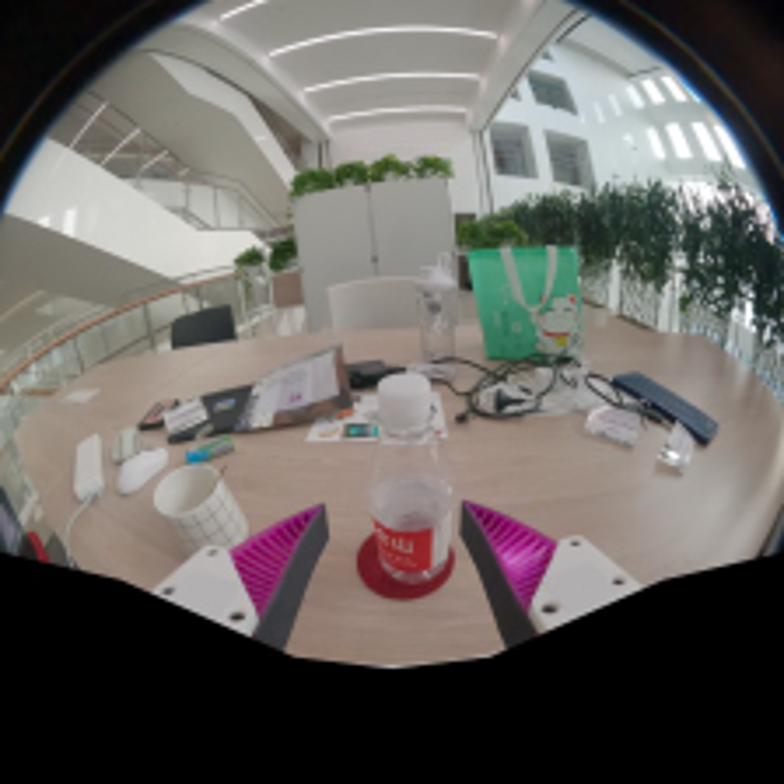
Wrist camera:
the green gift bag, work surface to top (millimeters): 241
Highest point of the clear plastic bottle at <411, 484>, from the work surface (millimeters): 178
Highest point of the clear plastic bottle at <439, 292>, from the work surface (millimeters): 197
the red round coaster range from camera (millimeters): 238
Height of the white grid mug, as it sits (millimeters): 78
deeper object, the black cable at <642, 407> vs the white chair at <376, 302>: white chair
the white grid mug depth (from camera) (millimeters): 257
